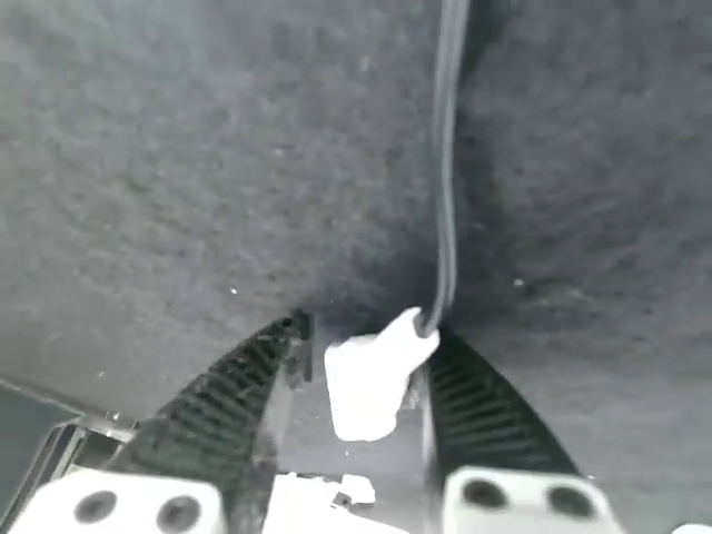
1. Is the surface at (46, 146) out past 20 cm from the camera?
No
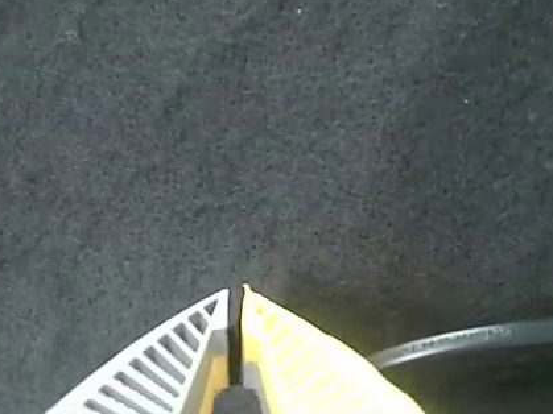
2. Is the surface at (426, 30) out past 5 cm from the camera?
Yes
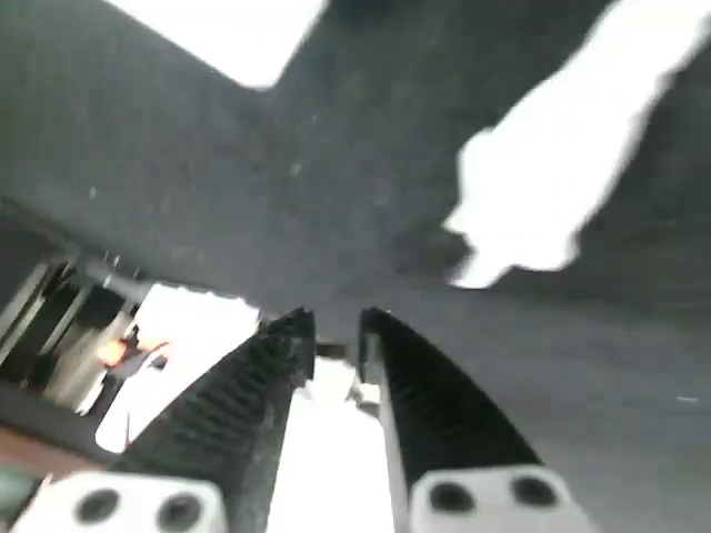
3. Is the surface at (196, 68) out past 20 cm from the camera?
No
